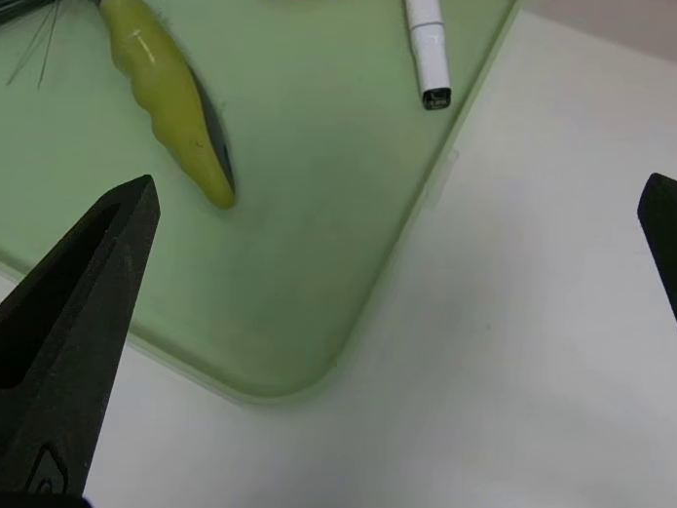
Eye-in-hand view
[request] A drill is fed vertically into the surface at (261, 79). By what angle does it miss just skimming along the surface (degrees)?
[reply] 90
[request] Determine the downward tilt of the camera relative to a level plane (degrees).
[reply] 73
